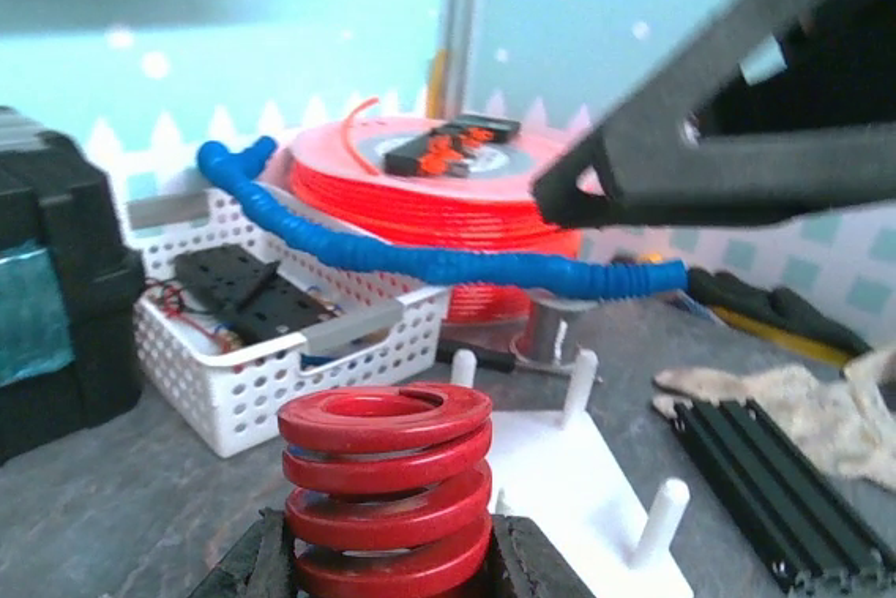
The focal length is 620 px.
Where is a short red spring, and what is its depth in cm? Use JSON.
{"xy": [385, 461], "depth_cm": 8.1}
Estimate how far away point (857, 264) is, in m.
0.605
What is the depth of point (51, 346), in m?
0.359
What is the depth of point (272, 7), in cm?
61.8
